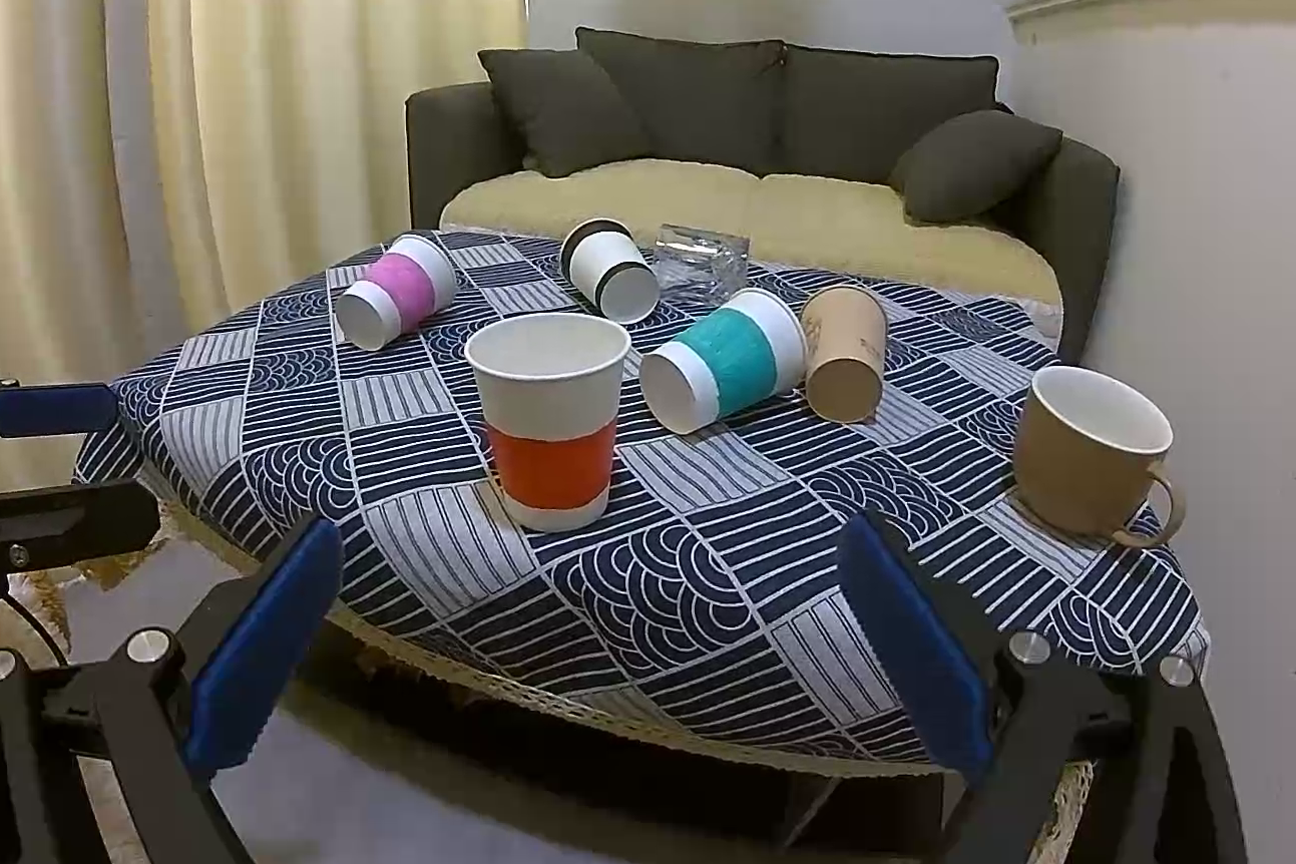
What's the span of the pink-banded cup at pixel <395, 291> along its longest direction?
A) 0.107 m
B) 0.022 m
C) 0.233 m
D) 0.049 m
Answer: A
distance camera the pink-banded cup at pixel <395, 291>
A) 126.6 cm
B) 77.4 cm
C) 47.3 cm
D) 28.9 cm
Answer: C
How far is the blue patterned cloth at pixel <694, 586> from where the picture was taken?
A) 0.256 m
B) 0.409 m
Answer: A
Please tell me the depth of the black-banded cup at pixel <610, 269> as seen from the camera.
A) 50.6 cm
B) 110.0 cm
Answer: A
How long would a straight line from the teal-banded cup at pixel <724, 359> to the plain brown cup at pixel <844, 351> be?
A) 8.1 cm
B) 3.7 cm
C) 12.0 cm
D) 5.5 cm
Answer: A
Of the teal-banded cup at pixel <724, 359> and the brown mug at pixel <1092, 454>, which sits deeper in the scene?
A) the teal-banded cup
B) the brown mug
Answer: A
